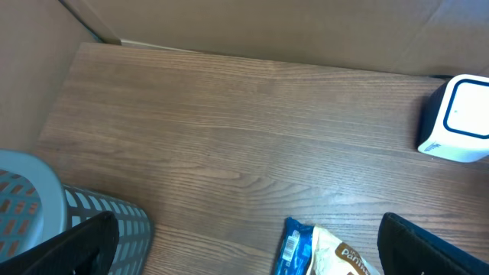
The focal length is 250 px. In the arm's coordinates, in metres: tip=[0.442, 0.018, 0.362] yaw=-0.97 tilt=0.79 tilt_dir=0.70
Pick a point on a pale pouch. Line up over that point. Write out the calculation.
Pale pouch: pixel (337, 260)
Going straight down, the gripper lands at: (264, 223)
Error right in the image ≈ 0.115 m
Error up in the image ≈ -0.053 m
Image right, in the arm's axes = (cos(yaw), sin(yaw)) = (cos(-0.97), sin(-0.97)) = (0.565, -0.825)
Image up, in the arm's axes = (-sin(yaw), cos(yaw)) = (0.825, 0.565)
Move = error right · image right + error up · image up = 0.115 · (0.565, -0.825) + (-0.053) · (0.825, 0.565) = (0.021, -0.125) m
Target = tip + move = (0.442, 0.018) + (0.021, -0.125) = (0.463, -0.107) m
Length of the move = √(0.021² + (-0.125)²) = 0.127 m
Lined up before the move (within 0.02 m)? 0.127 ≥ 0.02, so no
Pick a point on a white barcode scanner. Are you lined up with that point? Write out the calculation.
White barcode scanner: pixel (454, 129)
Going straight down, the gripper lands at: (264, 223)
Error right in the image ≈ 0.305 m
Error up in the image ≈ 0.144 m
Image right, in the arm's axes = (cos(yaw), sin(yaw)) = (cos(-0.97), sin(-0.97)) = (0.565, -0.825)
Image up, in the arm's axes = (-sin(yaw), cos(yaw)) = (0.825, 0.565)
Move = error right · image right + error up · image up = 0.305 · (0.565, -0.825) + 0.144 · (0.825, 0.565) = (0.291, -0.170) m
Target = tip + move = (0.442, 0.018) + (0.291, -0.170) = (0.733, -0.152) m
Length of the move = √(0.291² + (-0.170)²) = 0.337 m
Lined up (within 0.02 m)? 0.337 ≥ 0.02, so no
